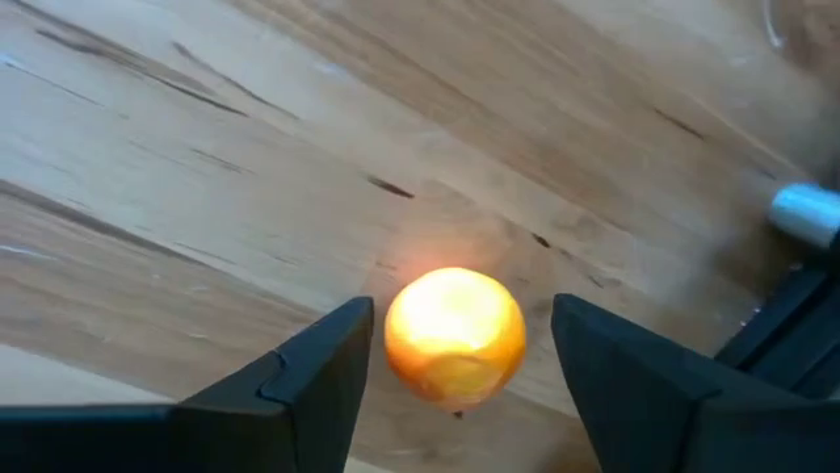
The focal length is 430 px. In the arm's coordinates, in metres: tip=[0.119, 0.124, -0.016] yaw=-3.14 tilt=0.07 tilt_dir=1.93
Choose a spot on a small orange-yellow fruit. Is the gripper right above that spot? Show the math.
Small orange-yellow fruit: pixel (457, 334)
Going straight down, the gripper lands at: (469, 308)
Offset right in the picture: about -0.005 m
Offset up in the picture: about 0.005 m (measured parallel to the ground, though from here the point appears below the landing spot)
Picture right, in the arm's axes = (cos(yaw), sin(yaw)) = (cos(-3.14), sin(-3.14)) = (-1.000, -0.002)
Picture up, in the arm's axes = (-sin(yaw), cos(yaw)) = (0.002, -1.000)
Move = offset right * picture right + offset up * picture up = -0.005 * (-1.000, -0.002) + 0.005 * (0.002, -1.000) = (0.005, -0.005) m
New position = tip + move = (0.119, 0.124) + (0.005, -0.005) = (0.124, 0.119) m
Distance to move = sqrt(0.005^2 + (-0.005)^2) = 0.007 m
Lined up (within 0.02 m)? 0.007 < 0.02, so yes
